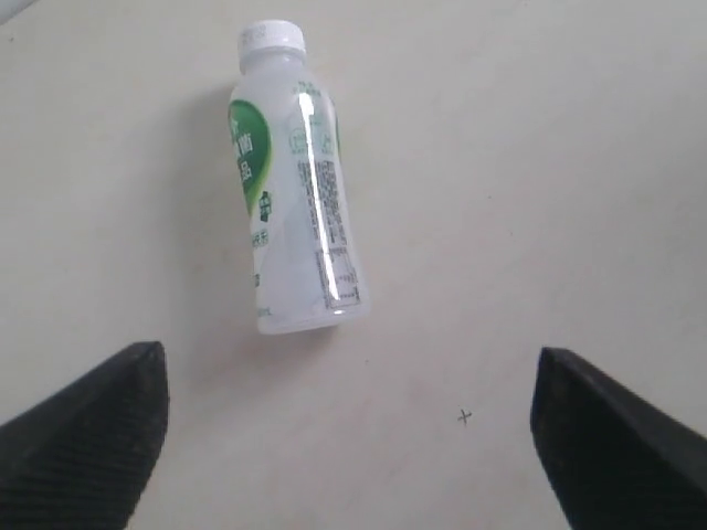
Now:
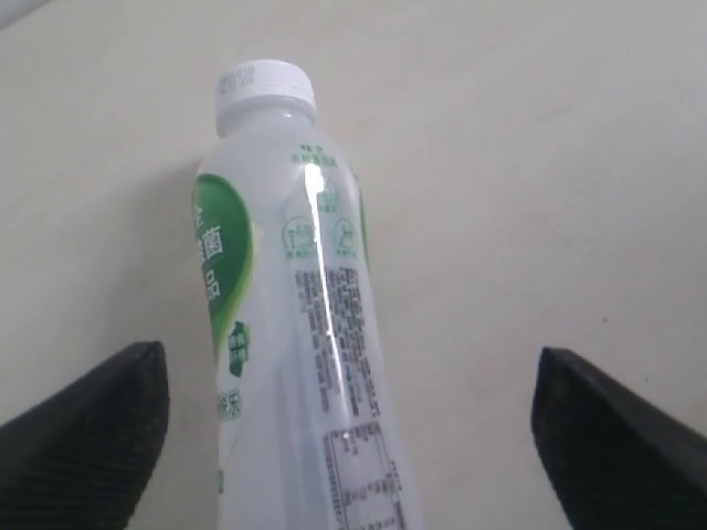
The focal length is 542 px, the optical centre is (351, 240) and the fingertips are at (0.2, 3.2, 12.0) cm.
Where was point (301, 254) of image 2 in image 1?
[300, 151]
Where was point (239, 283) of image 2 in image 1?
[264, 169]
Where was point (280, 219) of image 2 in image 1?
[286, 129]
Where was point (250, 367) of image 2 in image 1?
[272, 216]
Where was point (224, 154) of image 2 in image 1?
[249, 86]
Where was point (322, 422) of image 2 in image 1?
[315, 245]
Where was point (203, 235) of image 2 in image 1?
[239, 139]
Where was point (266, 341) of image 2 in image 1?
[282, 202]
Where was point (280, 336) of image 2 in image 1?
[289, 199]
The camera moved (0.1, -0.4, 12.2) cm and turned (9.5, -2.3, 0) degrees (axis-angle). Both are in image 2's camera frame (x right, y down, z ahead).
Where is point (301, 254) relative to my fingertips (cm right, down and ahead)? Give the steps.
Same point in image 1: (300, 151)
Lens distortion: small, but the point shifts too little to triangulate reliably
Depth by eye ≈ 17.4 cm
Right of the camera = (x - centre x) × depth / focal length = (301 - 351) × 17.4 / 542 = -1.6 cm
Down from the camera = (y - centre y) × depth / focal length = (254 - 240) × 17.4 / 542 = 0.4 cm
From the fingertips = (right, down, depth) - fingertips = (-1.6, 0.4, 17.4) - (0.2, 3.2, 12.0) = (-1.8, -2.8, 5.4) cm
Between the fingers? no
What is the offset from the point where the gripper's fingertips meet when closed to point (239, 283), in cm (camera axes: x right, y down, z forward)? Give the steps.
Same point in image 1: (264, 169)
Lens distortion: small
With the camera's turn undone = (264, 169) rotated by (-9.5, 2.3, 0) degrees = (287, 259)
Disparity in x = 287 - 239 = 48 px
Pixels from centre = 287 - 351 = -64 px
Depth = (focal length × move right - pixels from centre × move ahead) / disparity = (542 × 0.1 - (-64) × 12.2) / 48 = (54.2 - (-780.8)) / 48 = 835 / 48 = 17.4 cm
Right of the camera = (x - centre x) × depth / focal length = (239 - 351) × 17.4 / 542 = -3.6 cm
Down from the camera = (y - centre y) × depth / focal length = (283 - 240) × 17.4 / 542 = 1.4 cm
From the fingertips = (right, down, depth) - fingertips = (-3.6, 1.4, 17.4) - (0.2, 3.2, 12.0) = (-3.8, -1.8, 5.4) cm
Between the fingers? no
